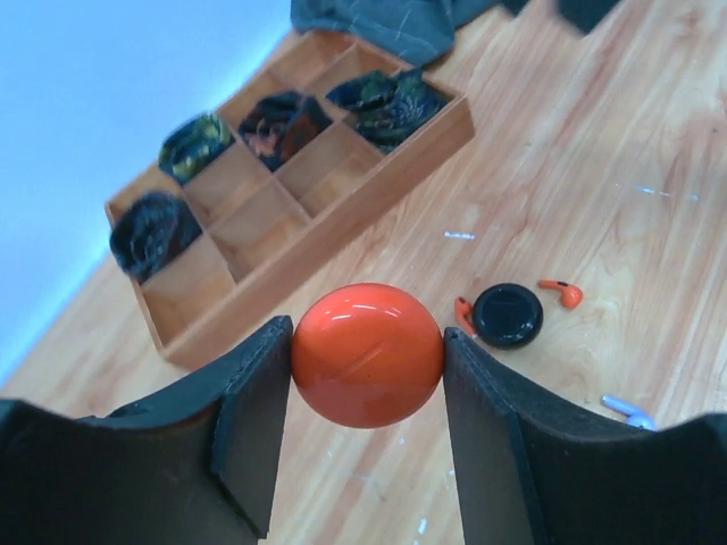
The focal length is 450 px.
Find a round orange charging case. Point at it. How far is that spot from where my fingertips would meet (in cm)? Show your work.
Where the fingertips would meet: pixel (368, 331), depth ≈ 14.9 cm
Round orange charging case: pixel (367, 352), depth ≈ 13.0 cm
Forward = object depth − fingertip depth = 13.0 − 14.9 = -1.9 cm
Right of the fingertips ≈ 0.0 cm
Down from the fingertips ≈ 0.4 cm
Distance = √(forward² + right² + down²) = √((-1.9)² + 0.0² + 0.4²) = 1.9 cm
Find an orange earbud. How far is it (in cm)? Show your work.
Pixel: (571, 295)
Edge pixels: (551, 281), (578, 303)
Size in pixels = √((578 − 551)² + (303 − 281)²) = 35 px
Physical size ≈ 2.4 cm
Distance from the camera = focal length × physical size / size in pixels = 450 × 2.4 / 35 = 30.9 cm
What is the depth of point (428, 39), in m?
0.471
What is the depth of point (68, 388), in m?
0.468
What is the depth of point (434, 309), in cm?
35.3
